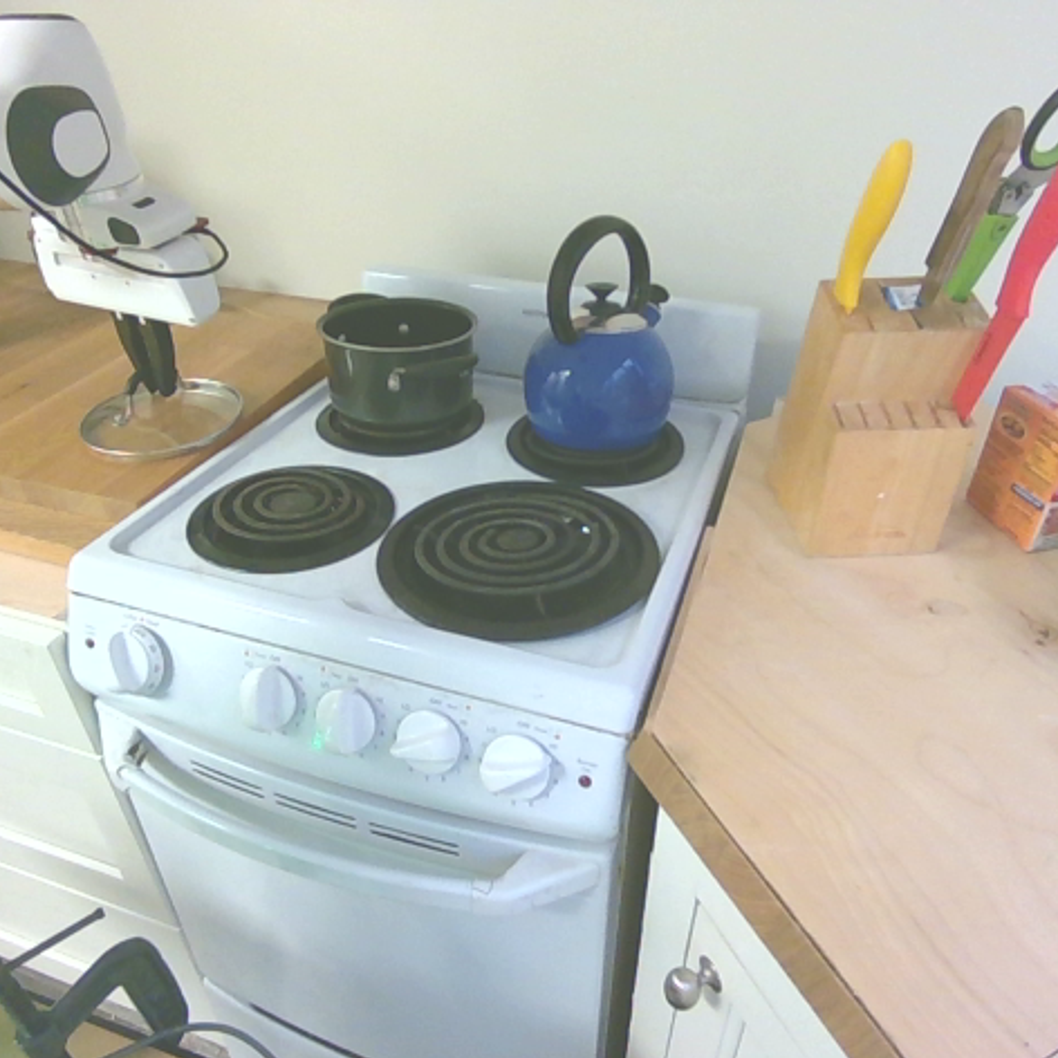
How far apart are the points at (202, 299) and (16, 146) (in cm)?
19.5
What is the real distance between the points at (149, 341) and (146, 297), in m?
0.061
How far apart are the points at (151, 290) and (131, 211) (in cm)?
7.2
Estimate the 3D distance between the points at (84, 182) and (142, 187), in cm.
10.2
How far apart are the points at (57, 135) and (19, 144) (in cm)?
3.1
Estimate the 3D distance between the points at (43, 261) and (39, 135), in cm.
23.5
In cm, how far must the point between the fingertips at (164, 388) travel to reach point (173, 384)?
1.4
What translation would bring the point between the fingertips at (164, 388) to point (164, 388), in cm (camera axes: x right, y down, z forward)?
0.7, 0.3, -1.7
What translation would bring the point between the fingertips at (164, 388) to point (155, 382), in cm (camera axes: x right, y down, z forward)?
-0.1, -0.4, -2.0
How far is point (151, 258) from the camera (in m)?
0.782
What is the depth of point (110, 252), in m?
0.806
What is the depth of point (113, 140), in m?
0.759
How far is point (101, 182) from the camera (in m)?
0.763
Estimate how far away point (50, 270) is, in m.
0.869
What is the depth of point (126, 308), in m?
0.850
